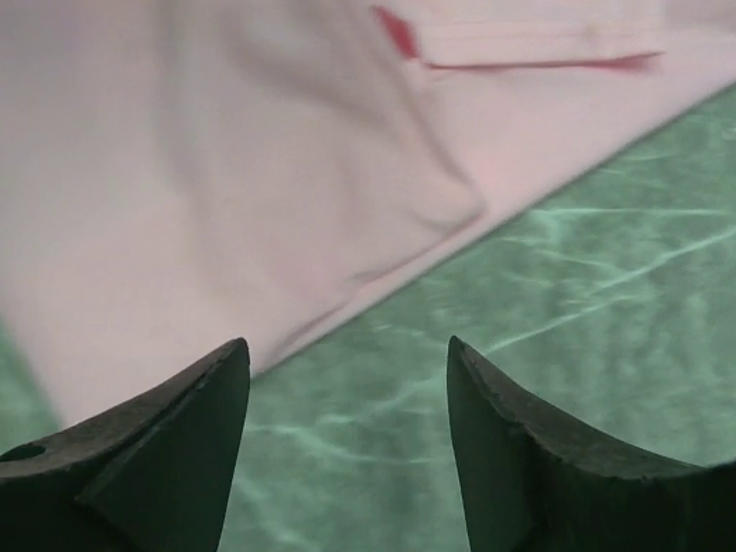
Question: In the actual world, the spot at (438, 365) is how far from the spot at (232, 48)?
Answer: 16.1 centimetres.

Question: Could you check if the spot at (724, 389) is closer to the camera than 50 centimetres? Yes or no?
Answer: Yes.

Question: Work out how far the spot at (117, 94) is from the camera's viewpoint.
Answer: 22.8 centimetres.

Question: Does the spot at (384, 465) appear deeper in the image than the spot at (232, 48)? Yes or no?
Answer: Yes.

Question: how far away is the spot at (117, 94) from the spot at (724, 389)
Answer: 31.6 centimetres.

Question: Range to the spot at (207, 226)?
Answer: 22.6 centimetres.

